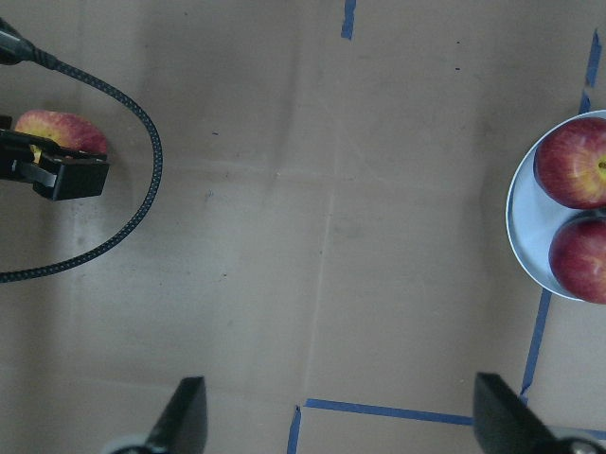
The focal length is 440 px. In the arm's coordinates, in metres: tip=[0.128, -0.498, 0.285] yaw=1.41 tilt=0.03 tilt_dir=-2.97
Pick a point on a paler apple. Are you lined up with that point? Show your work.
Paler apple: pixel (571, 155)
Going straight down, the gripper lands at: (320, 260)
Error right in the image ≈ 0.205 m
Error up in the image ≈ 0.094 m
Image right, in the arm's axes = (cos(yaw), sin(yaw)) = (cos(1.41), sin(1.41)) = (0.160, 0.987)
Image up, in the arm's axes = (-sin(yaw), cos(yaw)) = (-0.987, 0.160)
Move = error right · image right + error up · image up = 0.205 · (0.160, 0.987) + 0.094 · (-0.987, 0.160) = (-0.060, 0.217) m
Target = tip + move = (0.128, -0.498) + (-0.060, 0.217) = (0.068, -0.281) m
Distance to move = √((-0.060)² + 0.217²) = 0.225 m
Lined up (within 0.02 m)? 0.225 ≥ 0.02, so no
